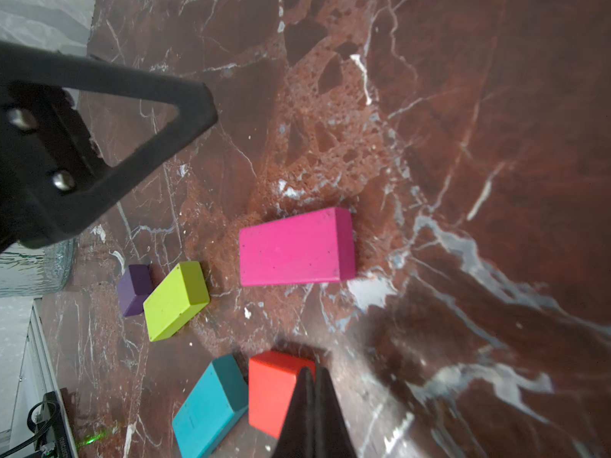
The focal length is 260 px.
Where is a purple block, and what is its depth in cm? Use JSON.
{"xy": [135, 288], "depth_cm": 21.0}
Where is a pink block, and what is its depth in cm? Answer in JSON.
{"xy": [298, 250], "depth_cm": 11.5}
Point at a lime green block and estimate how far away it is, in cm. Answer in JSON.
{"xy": [176, 301], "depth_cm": 16.9}
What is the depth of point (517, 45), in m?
0.086
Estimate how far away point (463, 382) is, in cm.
8.9
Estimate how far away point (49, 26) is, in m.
0.395
